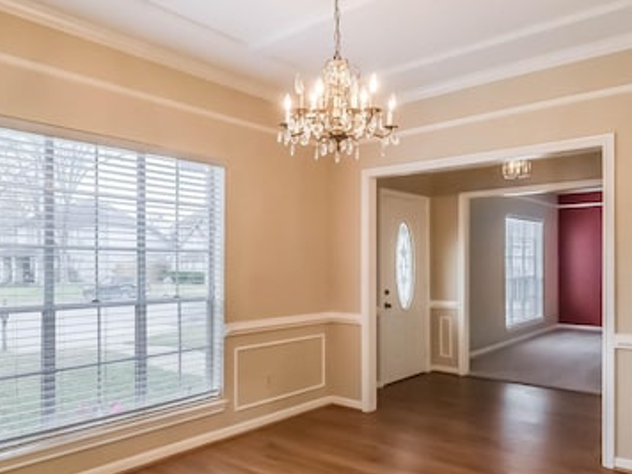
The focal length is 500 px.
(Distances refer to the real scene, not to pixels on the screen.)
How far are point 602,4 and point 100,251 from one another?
3500 mm

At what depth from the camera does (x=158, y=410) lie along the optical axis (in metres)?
3.63

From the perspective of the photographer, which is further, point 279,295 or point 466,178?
point 466,178

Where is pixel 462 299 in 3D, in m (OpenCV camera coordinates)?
(1.88, 0.82, 6.42)

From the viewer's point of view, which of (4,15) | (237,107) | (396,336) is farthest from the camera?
(396,336)

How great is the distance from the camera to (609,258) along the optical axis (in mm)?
3526

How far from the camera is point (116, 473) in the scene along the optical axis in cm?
333

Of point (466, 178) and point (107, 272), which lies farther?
point (466, 178)

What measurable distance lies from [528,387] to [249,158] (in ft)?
13.2

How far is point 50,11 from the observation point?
3209 millimetres

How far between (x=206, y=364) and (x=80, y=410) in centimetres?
104

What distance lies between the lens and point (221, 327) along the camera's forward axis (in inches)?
161

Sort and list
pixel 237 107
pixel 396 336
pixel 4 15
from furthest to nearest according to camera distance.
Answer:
pixel 396 336, pixel 237 107, pixel 4 15

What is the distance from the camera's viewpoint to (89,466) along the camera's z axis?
10.6 feet

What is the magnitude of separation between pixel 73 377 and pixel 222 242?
149cm

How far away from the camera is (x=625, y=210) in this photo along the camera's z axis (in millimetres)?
3478

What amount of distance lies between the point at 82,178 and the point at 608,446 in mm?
4009

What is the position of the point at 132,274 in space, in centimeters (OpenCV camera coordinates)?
(-130, 28, 358)

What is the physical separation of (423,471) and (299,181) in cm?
277

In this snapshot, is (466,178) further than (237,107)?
Yes

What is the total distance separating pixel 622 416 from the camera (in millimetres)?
3402

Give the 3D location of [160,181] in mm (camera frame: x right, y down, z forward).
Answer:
(-1144, -392, 3778)

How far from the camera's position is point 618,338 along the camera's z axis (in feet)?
11.3
